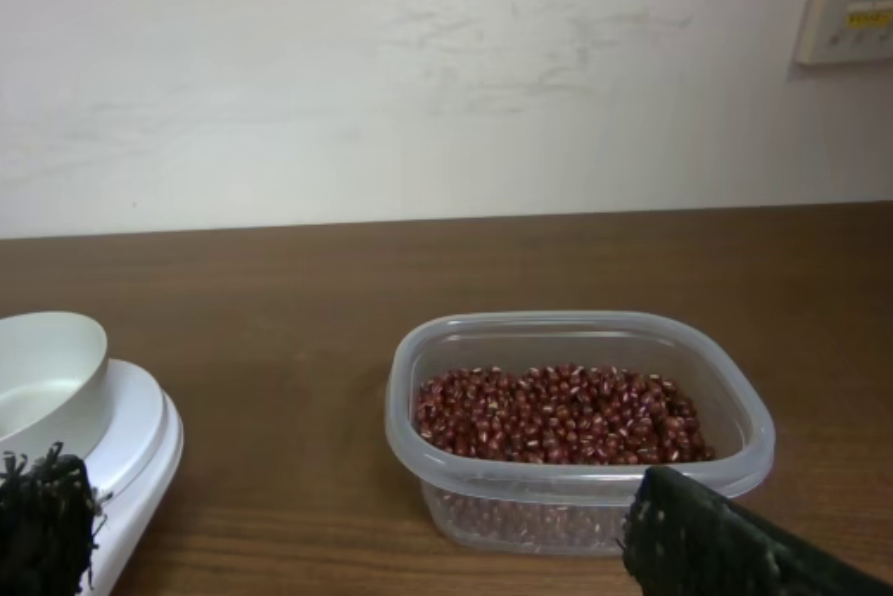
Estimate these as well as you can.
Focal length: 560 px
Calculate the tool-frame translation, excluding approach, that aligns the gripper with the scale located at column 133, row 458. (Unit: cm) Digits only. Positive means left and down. [12.4, 13.3]
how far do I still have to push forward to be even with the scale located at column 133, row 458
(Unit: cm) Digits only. 15.5
